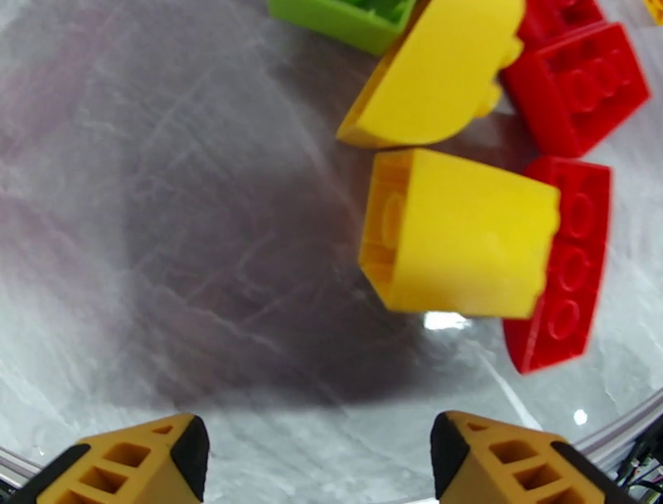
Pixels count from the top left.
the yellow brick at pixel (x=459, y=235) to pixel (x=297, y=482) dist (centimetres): 11.6
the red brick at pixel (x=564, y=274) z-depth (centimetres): 8.2
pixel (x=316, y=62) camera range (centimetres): 8.1
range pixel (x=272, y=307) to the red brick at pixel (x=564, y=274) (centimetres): 8.7
